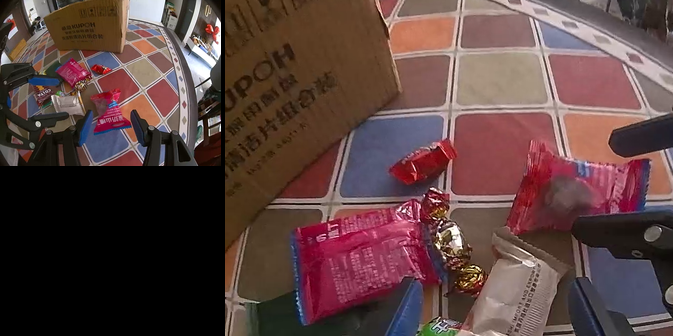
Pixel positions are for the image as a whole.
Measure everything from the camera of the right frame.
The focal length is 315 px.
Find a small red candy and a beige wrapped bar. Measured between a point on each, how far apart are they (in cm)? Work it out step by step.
Small red candy: at (422, 163), depth ≈ 17.9 cm
Beige wrapped bar: at (514, 316), depth ≈ 12.2 cm
Difference in the image plane ≈ 8.6 cm
Depth difference = 17.9 - 12.2 = 5.7 cm
Total distance = √(difference in the image plane² + depth difference²) = √(8.6² + 5.7²) = 10.3 cm
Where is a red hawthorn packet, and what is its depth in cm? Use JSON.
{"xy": [575, 188], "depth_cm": 15.6}
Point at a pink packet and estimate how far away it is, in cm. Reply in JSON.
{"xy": [361, 260], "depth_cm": 14.5}
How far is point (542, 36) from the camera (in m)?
0.26
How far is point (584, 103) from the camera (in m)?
0.22
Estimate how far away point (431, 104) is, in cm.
22.3
